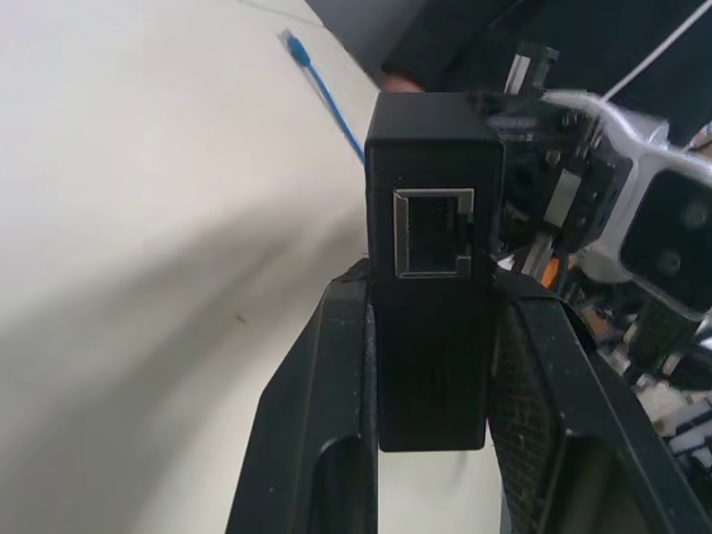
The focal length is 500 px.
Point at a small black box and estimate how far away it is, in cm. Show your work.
Location: (433, 157)
Edges: (372, 272), (492, 272)
Size in the image = 492 − 372 = 120 px
Real size ≈ 2.0 cm
Depth = focal length × real size ÷ size in the image = 500 × 2.0 ÷ 120 = 8.3 cm
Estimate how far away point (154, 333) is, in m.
0.168
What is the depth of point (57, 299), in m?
0.149
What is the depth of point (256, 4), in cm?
46.0
